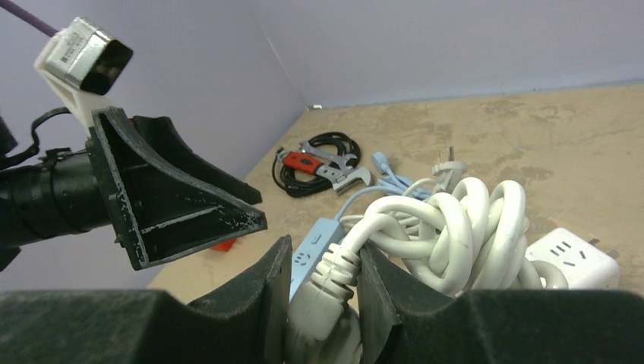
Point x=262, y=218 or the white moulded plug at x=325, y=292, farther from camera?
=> point x=262, y=218
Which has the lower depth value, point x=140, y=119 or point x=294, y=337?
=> point x=294, y=337
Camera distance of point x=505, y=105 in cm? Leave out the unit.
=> 54.1
